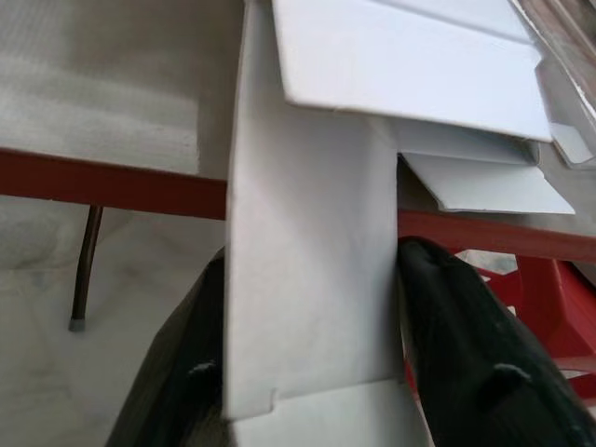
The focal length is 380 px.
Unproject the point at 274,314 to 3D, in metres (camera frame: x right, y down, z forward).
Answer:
(-0.005, 0.016, 0.068)

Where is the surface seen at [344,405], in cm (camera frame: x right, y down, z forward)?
(0.8, 3.3, 7.1)

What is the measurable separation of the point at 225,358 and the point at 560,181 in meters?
0.146

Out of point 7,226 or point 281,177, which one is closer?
point 281,177

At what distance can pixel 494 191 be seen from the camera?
4.79 inches

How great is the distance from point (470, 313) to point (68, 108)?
0.287ft

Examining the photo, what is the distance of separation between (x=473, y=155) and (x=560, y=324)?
1.746 feet

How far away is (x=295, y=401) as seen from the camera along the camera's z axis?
0.216 ft

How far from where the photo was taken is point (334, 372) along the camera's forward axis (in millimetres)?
72

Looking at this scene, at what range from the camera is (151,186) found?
0.081m

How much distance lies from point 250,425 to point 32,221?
88.7 cm

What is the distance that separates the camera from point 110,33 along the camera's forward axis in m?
0.086

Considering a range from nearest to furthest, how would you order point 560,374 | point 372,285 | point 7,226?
1. point 560,374
2. point 372,285
3. point 7,226

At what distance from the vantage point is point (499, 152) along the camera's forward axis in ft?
0.434

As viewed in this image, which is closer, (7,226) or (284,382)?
(284,382)

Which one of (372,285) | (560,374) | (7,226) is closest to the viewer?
(560,374)

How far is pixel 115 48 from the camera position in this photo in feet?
0.279

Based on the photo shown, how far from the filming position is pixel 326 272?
77mm

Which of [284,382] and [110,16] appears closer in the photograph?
[284,382]

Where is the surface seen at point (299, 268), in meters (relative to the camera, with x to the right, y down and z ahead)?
(-0.001, 0.008, 0.073)

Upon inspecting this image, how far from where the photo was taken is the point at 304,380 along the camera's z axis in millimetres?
68
